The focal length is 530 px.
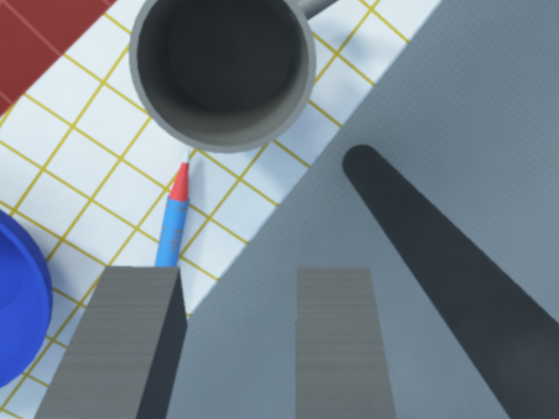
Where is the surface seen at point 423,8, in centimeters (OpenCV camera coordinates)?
(7.9, -11.1, 28.6)

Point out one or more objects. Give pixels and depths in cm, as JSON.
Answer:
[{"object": "marker", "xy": [174, 218], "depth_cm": 30.4}, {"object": "mug", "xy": [229, 53], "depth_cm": 28.5}]

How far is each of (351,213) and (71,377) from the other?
46.87 inches

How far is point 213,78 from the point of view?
288 millimetres

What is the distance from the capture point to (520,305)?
19.92 inches

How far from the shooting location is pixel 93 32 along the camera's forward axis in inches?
11.07

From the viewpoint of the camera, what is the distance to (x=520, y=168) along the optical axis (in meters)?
1.241

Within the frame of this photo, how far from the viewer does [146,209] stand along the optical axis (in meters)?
0.315

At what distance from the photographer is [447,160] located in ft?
4.011

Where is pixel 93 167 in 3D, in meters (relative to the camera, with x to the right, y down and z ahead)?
(-0.104, -0.024, 0.305)

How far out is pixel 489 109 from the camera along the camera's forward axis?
1189 mm

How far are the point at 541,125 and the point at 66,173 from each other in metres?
1.175

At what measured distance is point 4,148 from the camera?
0.298 m
